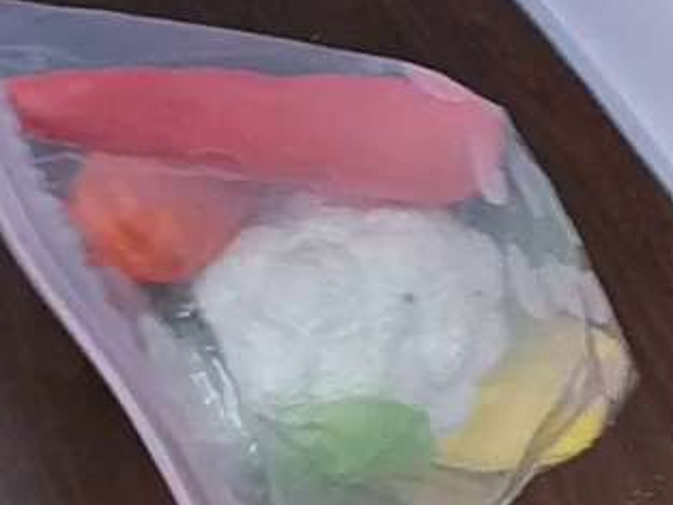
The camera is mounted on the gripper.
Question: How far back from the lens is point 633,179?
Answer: 513mm

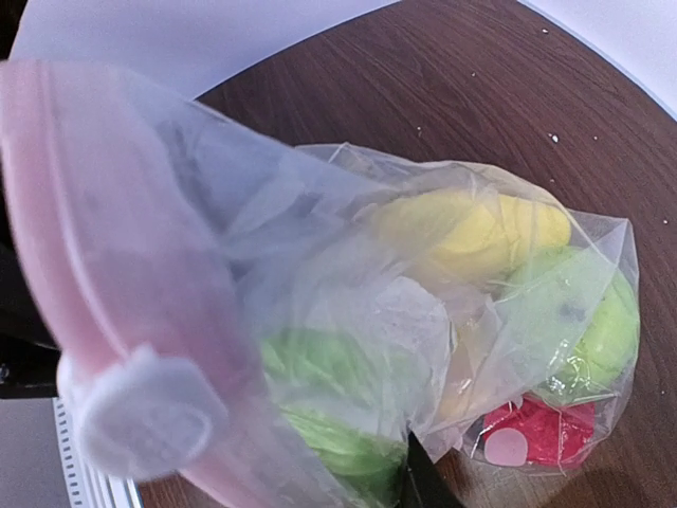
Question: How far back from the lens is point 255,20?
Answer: 460mm

